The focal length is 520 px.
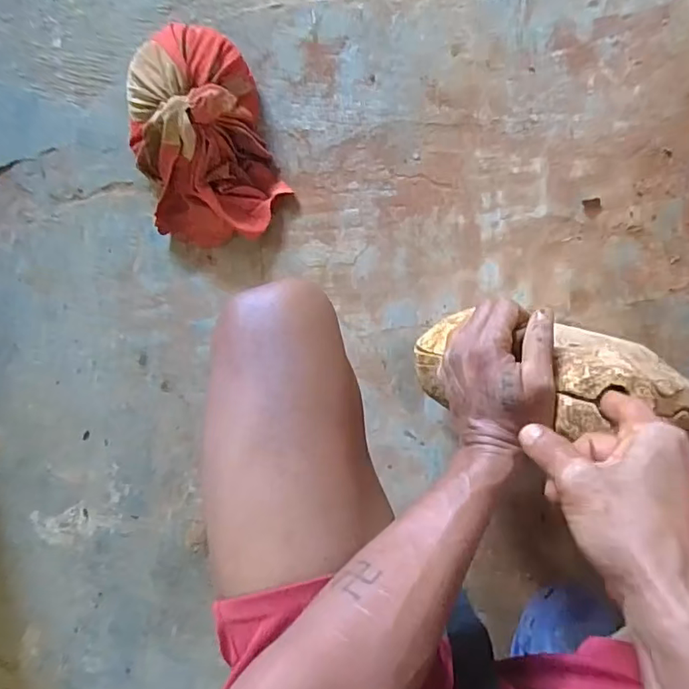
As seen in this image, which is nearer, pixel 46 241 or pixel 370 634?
pixel 370 634

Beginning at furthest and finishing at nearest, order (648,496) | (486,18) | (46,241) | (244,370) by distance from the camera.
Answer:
(46,241) → (486,18) → (244,370) → (648,496)

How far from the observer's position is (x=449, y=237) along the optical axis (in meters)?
0.653

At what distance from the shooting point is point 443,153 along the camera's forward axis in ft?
2.131

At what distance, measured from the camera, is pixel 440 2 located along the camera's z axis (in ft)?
2.106

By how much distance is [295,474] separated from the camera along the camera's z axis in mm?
392

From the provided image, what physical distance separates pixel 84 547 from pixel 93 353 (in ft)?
0.878

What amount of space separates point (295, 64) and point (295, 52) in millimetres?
16

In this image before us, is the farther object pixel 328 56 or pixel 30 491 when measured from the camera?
pixel 30 491

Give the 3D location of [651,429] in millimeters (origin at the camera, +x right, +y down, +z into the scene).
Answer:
(181, 50, 309)

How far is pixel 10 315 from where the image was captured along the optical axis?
0.708m

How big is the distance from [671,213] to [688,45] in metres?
0.192

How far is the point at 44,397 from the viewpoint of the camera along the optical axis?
717 millimetres

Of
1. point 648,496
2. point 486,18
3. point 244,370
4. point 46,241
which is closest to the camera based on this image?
point 648,496

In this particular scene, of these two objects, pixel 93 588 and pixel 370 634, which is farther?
pixel 93 588

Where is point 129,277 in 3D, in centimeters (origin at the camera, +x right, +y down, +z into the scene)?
(-28.7, -8.9, 69.8)

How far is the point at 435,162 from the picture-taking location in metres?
0.653

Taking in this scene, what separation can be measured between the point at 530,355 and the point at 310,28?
51.9 cm

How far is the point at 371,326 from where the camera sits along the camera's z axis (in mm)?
664

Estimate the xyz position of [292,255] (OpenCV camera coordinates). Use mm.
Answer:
(-68, -115, 683)

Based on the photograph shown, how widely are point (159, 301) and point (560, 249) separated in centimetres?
51.6

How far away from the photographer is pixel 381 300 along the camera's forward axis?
0.660 m

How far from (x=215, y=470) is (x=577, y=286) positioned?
0.471m
